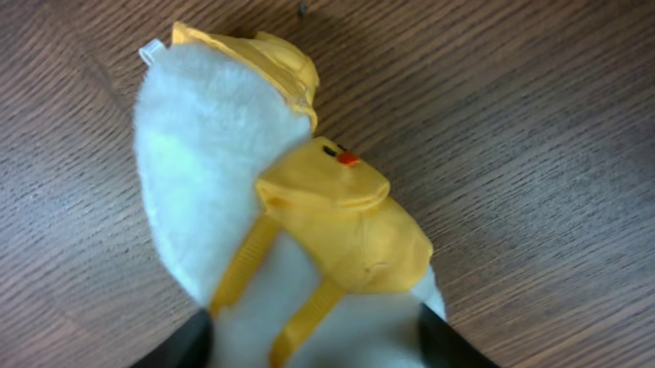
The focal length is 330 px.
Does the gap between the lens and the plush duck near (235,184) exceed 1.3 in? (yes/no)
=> yes
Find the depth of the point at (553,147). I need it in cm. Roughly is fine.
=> approximately 13 cm
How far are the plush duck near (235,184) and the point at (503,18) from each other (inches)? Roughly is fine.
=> approximately 4 in
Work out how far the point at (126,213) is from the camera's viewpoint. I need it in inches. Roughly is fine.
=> approximately 5 in
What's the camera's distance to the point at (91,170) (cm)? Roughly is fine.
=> approximately 12 cm
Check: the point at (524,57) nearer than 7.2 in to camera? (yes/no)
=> yes
